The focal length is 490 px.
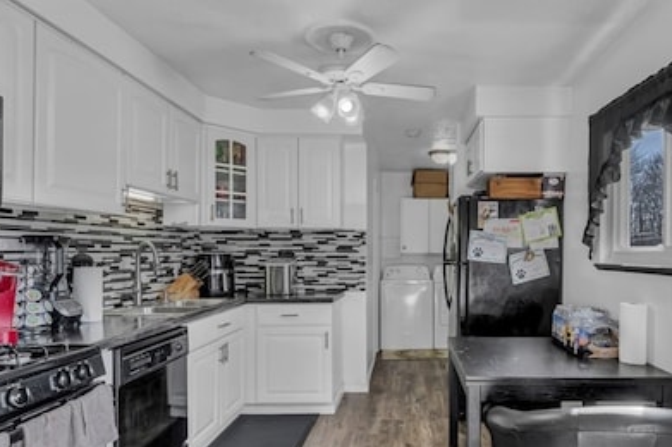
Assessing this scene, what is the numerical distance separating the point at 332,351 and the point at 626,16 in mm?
2807

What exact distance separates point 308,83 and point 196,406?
212cm

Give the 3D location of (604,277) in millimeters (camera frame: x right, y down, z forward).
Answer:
(1439, 288, 2401)

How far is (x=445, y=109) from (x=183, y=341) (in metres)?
2.40

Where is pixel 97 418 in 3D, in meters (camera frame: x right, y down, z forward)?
(-0.82, 0.69, 1.83)

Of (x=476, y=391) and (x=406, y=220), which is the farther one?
(x=406, y=220)

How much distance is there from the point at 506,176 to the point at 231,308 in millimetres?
2029

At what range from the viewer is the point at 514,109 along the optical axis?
3.07 metres

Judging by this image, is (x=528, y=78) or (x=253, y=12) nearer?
(x=253, y=12)

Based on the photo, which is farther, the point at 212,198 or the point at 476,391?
the point at 212,198

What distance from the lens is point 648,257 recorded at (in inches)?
80.3

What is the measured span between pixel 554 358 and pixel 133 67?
2600mm

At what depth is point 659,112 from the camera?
180 centimetres

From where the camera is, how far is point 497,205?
3070 millimetres

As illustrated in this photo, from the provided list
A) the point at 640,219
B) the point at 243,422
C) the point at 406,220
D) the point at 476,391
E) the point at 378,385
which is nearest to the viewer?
the point at 476,391

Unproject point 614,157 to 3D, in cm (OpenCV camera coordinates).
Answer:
(139, -33, 226)

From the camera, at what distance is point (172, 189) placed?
333 cm

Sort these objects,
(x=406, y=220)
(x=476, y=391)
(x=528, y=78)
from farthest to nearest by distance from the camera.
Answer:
(x=406, y=220) → (x=528, y=78) → (x=476, y=391)

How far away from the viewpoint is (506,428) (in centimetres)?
142

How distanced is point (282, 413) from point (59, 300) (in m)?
1.78

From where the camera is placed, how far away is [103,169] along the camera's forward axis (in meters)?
2.62

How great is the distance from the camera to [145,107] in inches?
119

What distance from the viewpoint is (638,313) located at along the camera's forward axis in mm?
1844
